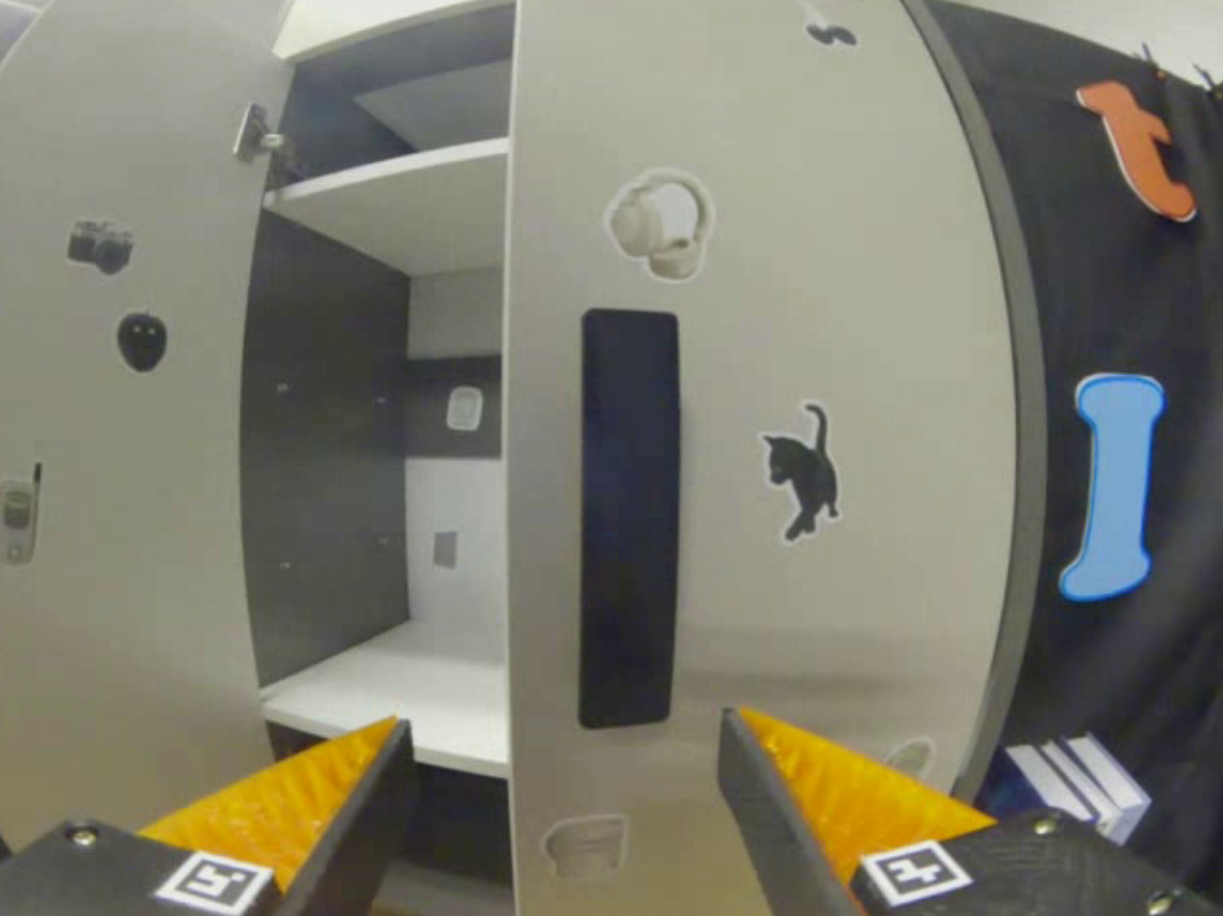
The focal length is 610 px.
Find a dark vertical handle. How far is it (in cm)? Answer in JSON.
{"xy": [628, 517], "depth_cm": 21.9}
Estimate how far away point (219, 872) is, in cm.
6.4
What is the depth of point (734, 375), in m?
0.224
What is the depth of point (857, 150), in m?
0.224
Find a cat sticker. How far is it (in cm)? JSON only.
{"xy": [801, 471], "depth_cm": 22.8}
